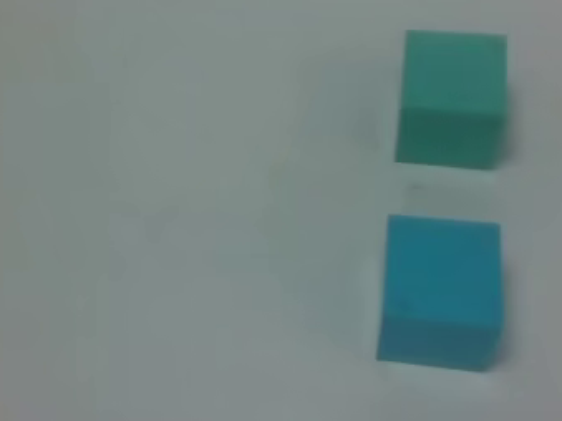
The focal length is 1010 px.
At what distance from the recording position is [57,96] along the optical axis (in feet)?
1.392

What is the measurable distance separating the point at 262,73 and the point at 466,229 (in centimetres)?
12.3

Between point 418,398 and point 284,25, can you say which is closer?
point 418,398

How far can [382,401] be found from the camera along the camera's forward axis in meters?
0.352

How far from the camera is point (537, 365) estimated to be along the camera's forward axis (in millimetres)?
359

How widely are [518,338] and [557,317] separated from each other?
0.017 m

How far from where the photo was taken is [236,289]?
37.5 cm

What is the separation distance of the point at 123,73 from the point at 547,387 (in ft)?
0.695

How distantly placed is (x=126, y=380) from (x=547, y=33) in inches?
9.13

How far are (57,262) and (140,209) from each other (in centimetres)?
3.8

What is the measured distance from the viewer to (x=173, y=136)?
41.3 centimetres

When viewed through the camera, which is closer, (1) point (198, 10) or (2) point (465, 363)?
(2) point (465, 363)

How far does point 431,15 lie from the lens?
1.465 ft

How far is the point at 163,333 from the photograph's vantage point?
36.5 cm

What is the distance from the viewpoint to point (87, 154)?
16.05 inches

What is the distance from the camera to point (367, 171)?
1.320 feet

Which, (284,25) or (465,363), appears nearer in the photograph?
(465,363)

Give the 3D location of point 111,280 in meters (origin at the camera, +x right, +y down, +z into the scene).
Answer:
(-0.063, 0.026, 0.376)

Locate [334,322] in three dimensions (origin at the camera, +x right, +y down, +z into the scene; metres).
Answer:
(0.019, 0.040, 0.367)

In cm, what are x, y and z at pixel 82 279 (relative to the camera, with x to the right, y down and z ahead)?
(-7.5, 2.6, 37.7)

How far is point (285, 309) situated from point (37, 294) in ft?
0.303
